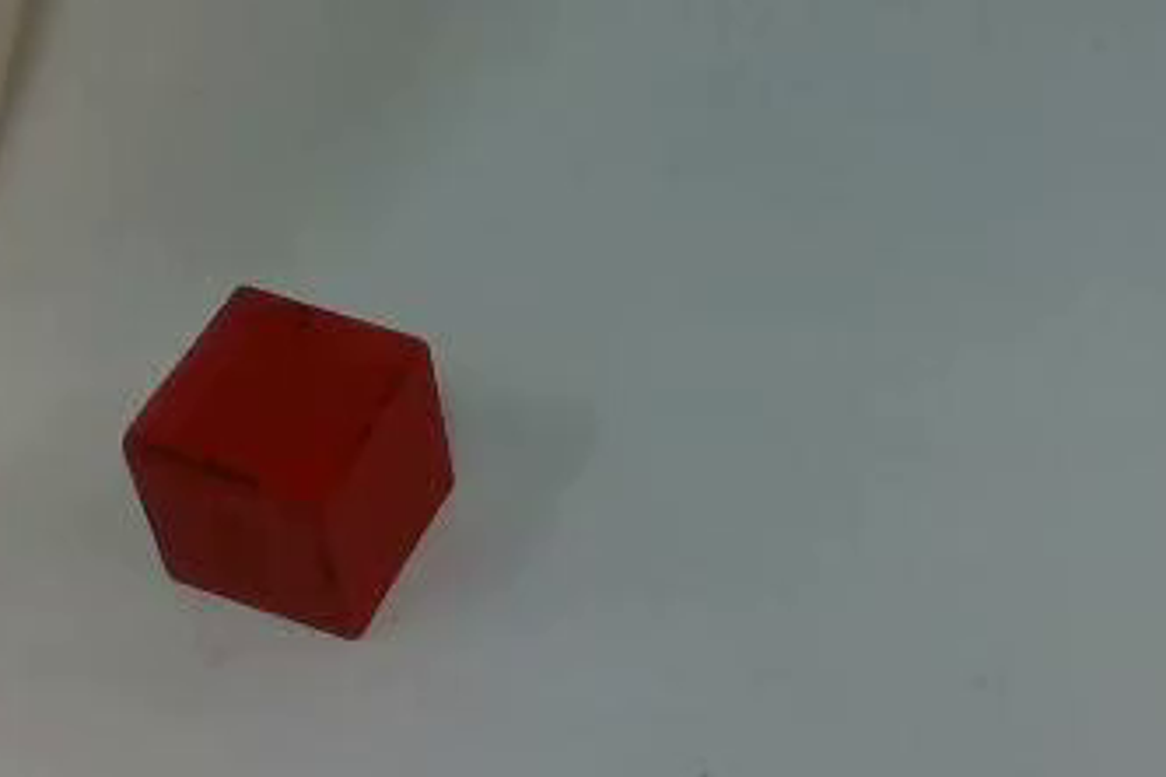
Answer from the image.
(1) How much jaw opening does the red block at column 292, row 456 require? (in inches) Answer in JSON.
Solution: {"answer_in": 2.6}
